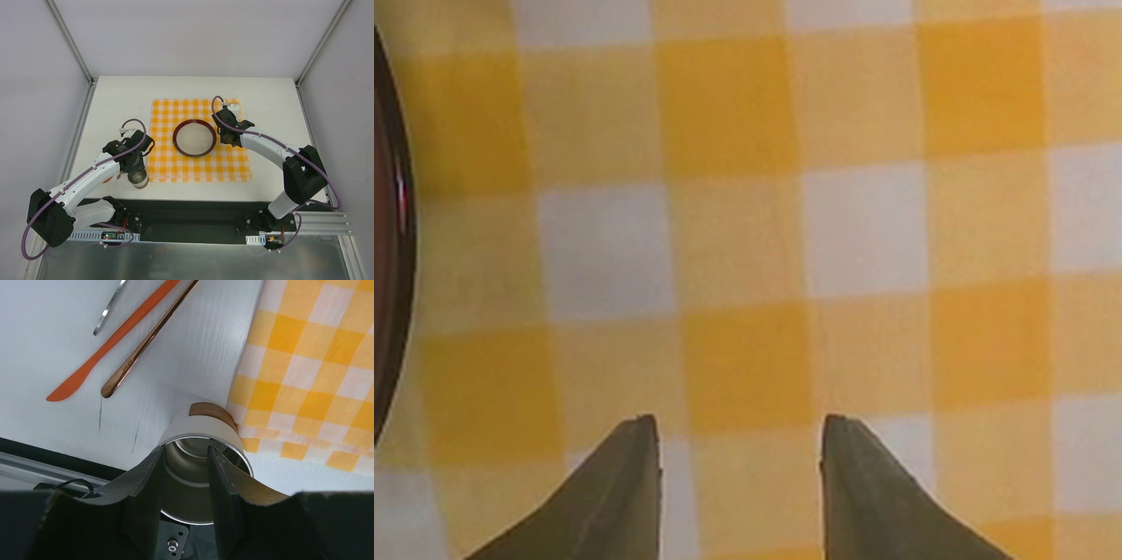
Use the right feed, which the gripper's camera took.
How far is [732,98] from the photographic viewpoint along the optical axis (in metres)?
0.211

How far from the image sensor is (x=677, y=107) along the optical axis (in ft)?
0.691

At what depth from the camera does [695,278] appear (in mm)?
216

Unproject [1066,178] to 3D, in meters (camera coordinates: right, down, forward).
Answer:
(0.064, -0.020, 0.223)

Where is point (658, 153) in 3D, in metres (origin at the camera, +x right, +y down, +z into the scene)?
(-0.017, -0.024, 0.211)

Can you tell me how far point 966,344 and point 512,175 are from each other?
96 millimetres

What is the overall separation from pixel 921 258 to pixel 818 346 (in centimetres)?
2.7

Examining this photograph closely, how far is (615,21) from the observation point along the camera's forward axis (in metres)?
0.206

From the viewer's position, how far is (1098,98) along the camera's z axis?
0.221 meters

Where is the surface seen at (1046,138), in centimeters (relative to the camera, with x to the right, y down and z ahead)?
(5.9, -2.8, 22.1)

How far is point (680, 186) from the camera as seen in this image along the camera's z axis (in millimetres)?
213

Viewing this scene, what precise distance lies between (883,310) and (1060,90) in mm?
55

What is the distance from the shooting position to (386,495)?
0.215 meters

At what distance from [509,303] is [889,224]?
0.075m

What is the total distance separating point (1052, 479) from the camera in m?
0.233

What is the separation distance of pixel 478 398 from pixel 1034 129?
0.396ft

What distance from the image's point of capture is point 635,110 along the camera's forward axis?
0.209 m

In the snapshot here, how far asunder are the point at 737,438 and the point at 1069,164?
0.281 ft
